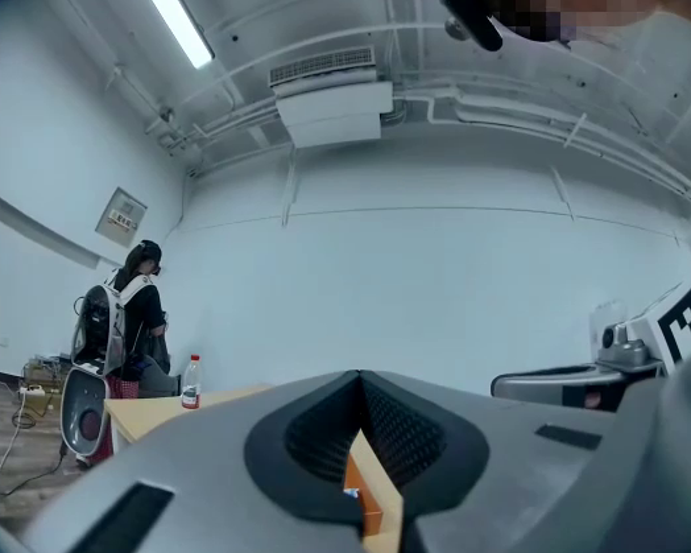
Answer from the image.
Operator: What distance is the point at (371, 302) from the camera at?
(1) 2.4 feet (2) 4.4 feet (3) 1.3 feet
Robot: 2
Operator: Depth of the point at (306, 219) from the viewer?
(1) 1.9 feet (2) 3.3 feet (3) 5.7 feet
Robot: 3
Operator: distance from camera to the point at (226, 320)?
(1) 5.2 feet (2) 3.0 feet
Robot: 1
Operator: Which sits closer to the camera, the point at (263, 264) or the point at (492, 256), in this frame?
(1) the point at (263, 264) (2) the point at (492, 256)
Robot: 2
Operator: Out of the point at (458, 176) and the point at (455, 275), which is closer in?
(1) the point at (455, 275) (2) the point at (458, 176)
Robot: 1
